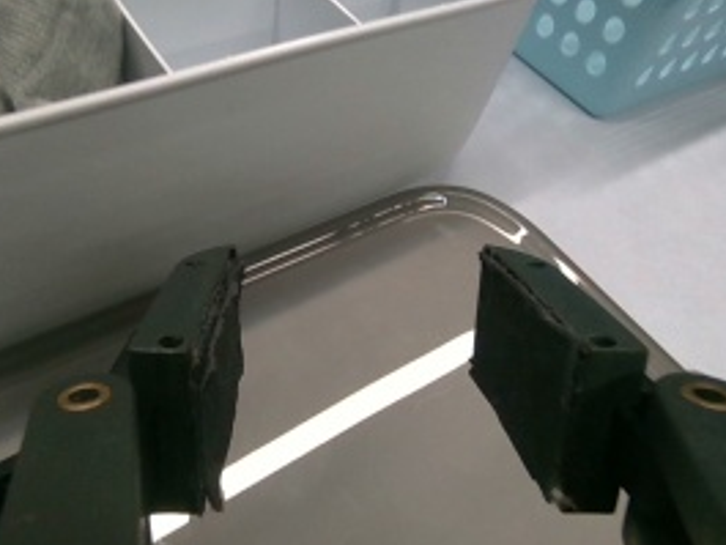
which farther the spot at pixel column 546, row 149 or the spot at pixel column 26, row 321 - The spot at pixel column 546, row 149.
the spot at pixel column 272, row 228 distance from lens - 18 centimetres.
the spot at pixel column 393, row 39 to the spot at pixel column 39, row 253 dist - 10 centimetres.
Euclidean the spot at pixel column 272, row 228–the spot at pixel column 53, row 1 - 8 centimetres.
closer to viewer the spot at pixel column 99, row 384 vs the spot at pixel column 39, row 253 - The spot at pixel column 99, row 384.
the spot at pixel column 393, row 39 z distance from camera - 15 centimetres.
